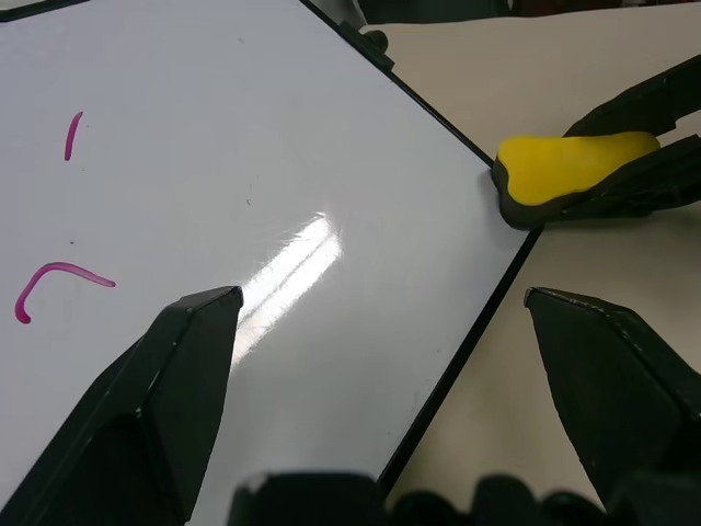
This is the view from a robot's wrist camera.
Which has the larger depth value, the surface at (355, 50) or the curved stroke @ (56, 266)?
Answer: the surface at (355, 50)
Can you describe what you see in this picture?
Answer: A glossy white board with black edging and two magenta pen strokes lies on a beige surface, with open dark gripper jaws in the foreground and a yellow and black object at the board's corner on the right.
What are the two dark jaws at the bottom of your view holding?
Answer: They are open and don't appear to be holding anything.
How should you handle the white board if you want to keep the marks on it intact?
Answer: Hold it by its black edges and avoid rubbing the marked surface.
